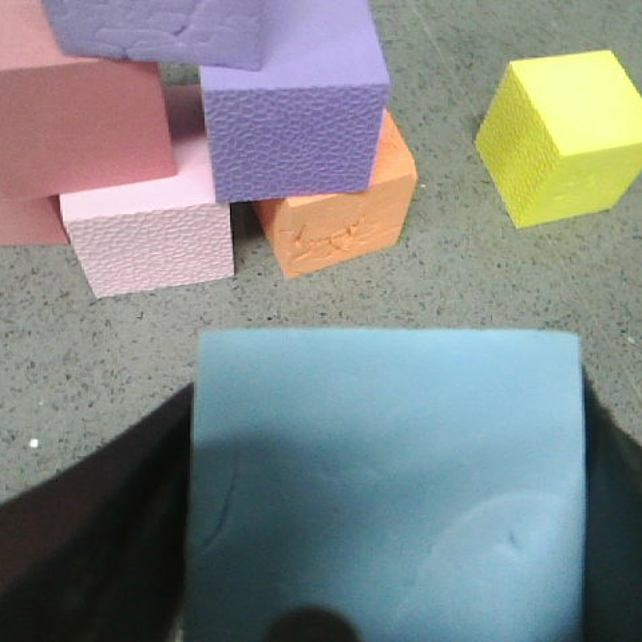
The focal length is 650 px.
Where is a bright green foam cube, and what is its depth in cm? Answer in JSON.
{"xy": [567, 134], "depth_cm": 30.8}
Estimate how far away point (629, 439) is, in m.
0.093
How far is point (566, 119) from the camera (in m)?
0.312
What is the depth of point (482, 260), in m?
0.338
